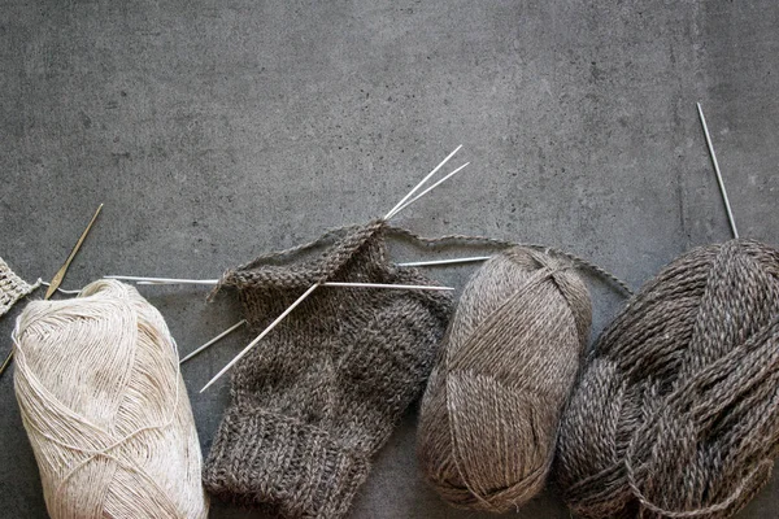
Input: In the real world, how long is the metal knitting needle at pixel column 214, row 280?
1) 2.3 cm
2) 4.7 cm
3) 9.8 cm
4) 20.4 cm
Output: 4) 20.4 cm
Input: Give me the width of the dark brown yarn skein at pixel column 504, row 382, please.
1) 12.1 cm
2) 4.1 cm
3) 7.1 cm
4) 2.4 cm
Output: 3) 7.1 cm
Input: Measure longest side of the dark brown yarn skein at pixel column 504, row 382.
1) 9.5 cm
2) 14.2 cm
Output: 2) 14.2 cm
